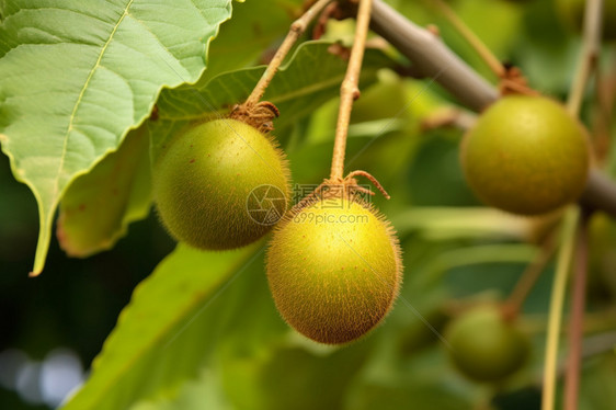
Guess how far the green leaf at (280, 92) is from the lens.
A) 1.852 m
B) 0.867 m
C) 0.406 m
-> C)
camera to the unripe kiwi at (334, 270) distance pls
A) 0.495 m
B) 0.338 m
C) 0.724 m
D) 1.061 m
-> B)
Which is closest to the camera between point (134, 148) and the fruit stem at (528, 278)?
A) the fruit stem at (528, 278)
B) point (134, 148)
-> B)
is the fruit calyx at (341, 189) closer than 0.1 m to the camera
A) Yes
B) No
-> B)
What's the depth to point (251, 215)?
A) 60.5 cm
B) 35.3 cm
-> B)
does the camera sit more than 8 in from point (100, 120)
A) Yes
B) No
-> A)
